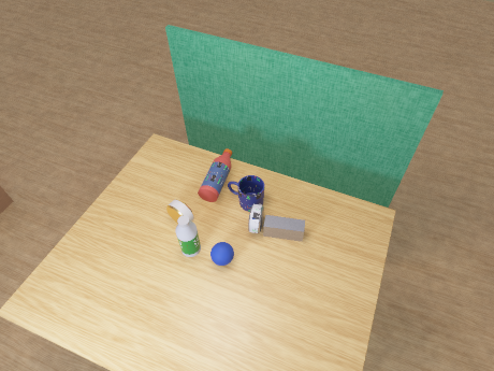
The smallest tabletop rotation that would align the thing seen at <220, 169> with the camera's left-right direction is 73 deg.
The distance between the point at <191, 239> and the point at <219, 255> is 3 in.
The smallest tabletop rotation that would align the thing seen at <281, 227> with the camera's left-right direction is 11 deg.
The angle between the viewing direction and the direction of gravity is 39 deg.
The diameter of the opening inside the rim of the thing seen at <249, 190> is 3 in.
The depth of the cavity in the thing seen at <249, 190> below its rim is 3 in.
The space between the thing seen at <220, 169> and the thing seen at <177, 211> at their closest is 3 in.
